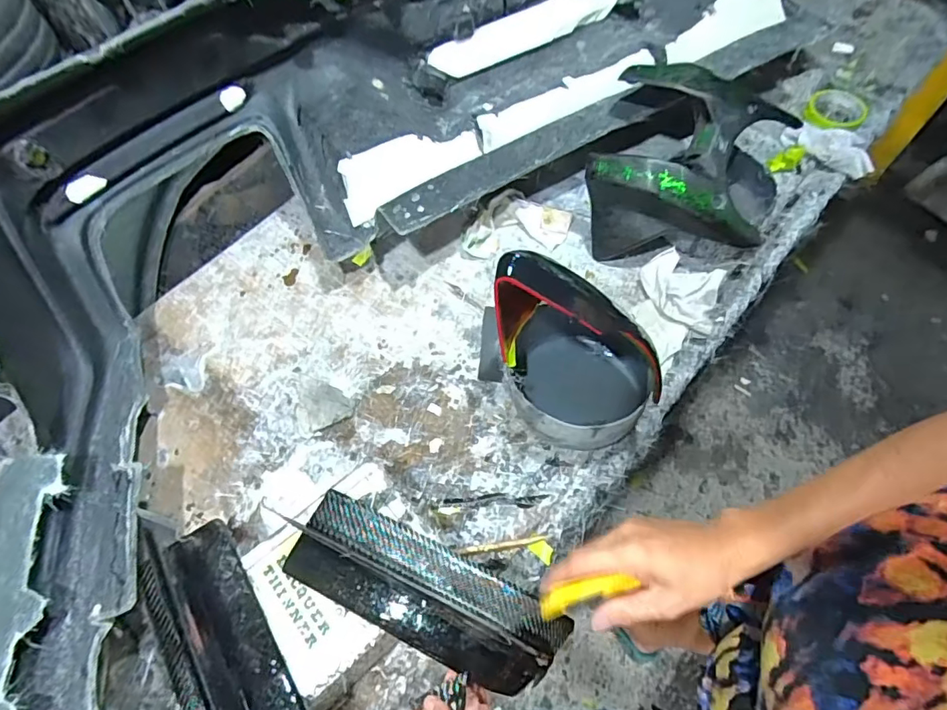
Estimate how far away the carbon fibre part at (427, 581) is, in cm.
49.8
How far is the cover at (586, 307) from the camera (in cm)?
55.4
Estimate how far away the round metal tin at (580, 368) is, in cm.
66.4
